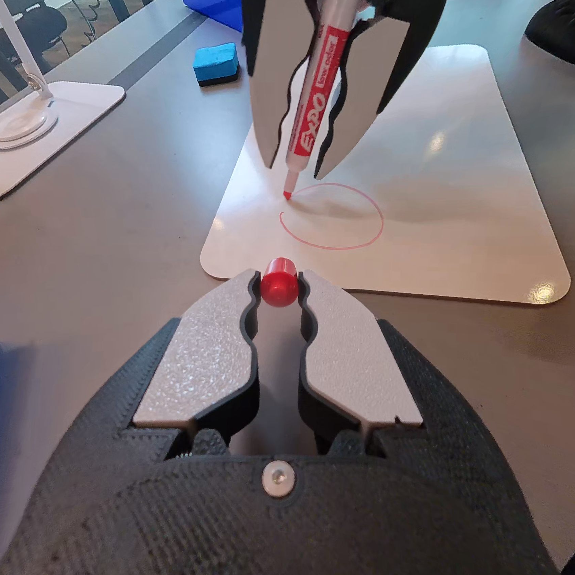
Prompt: Please tell me the depth of the spot at pixel (x=522, y=310) as seen from the camera. In cm, please.
Response: 15.7 cm

Prompt: From this vantage point, how far off is the spot at pixel (x=222, y=33), in cm?
Response: 42.4 cm

Prompt: Which one's further back, the spot at pixel (x=135, y=436) or the spot at pixel (x=510, y=431)?
Response: the spot at pixel (x=510, y=431)

Prompt: Could you estimate how far the spot at pixel (x=61, y=311) is from the camera, in cm?
Response: 19.2 cm

Prompt: Is the spot at pixel (x=403, y=304) set back farther from the camera than the spot at pixel (x=487, y=131)?
Response: no

